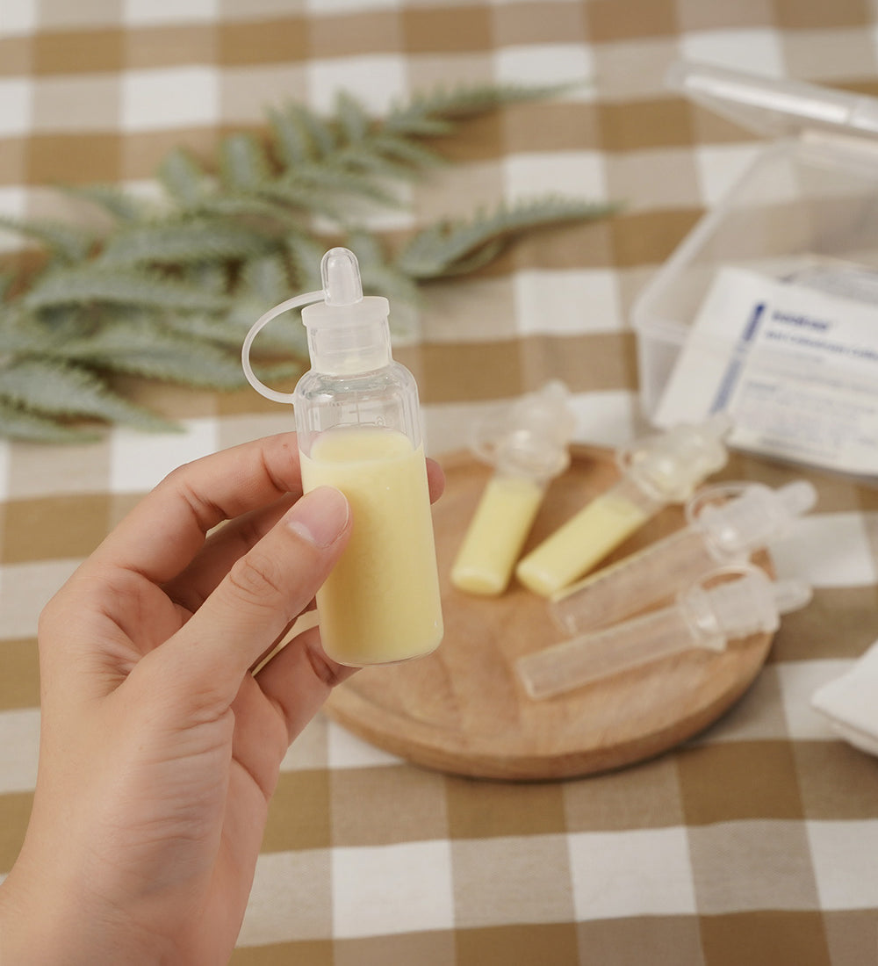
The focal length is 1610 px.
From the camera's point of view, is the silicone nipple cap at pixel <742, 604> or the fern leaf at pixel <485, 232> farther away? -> The fern leaf is the farther one.
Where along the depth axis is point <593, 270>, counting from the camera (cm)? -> The camera is 77.8 cm from point <593, 270>.
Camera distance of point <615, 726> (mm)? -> Roughly 558 mm from the viewpoint.
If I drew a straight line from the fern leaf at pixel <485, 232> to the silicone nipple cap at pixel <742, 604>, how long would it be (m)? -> Best guess: 0.273 m.
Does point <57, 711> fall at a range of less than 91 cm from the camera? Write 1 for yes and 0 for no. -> 1
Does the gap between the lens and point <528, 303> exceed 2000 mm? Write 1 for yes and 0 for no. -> 0
